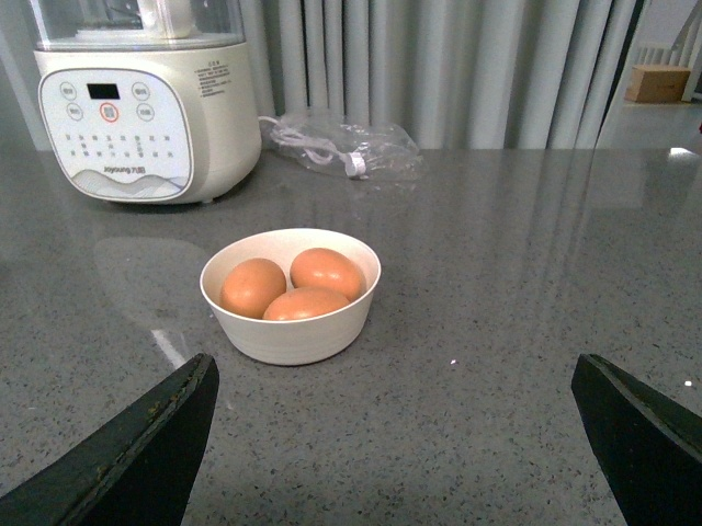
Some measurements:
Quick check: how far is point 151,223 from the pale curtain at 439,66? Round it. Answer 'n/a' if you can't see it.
around 46 cm
